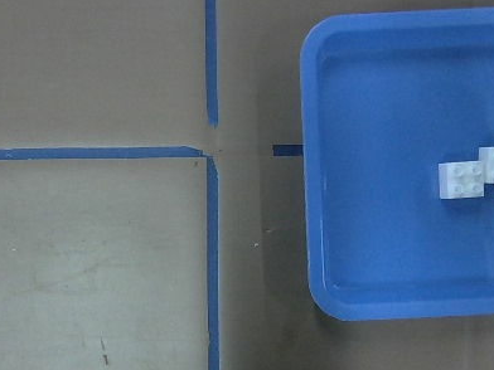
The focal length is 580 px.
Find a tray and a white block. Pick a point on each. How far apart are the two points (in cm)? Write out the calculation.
Tray: pixel (406, 91), depth ≈ 53.2 cm
White block: pixel (461, 176), depth ≈ 51.7 cm
Offset across the image ≈ 9.1 cm
Depth offset = 53.2 - 51.7 = 1.5 cm
Straight-line distance = √(offset across the image² + depth offset²) = √(9.1² + 1.5²) = 9.2 cm
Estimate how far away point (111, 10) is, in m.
0.532
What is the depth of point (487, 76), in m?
0.530
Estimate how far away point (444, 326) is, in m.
0.548
